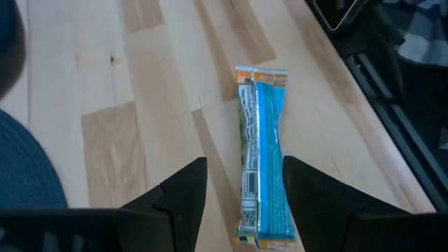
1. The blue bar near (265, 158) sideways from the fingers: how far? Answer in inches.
right 0.6 in
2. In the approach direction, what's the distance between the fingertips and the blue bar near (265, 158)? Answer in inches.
about 1.5 in
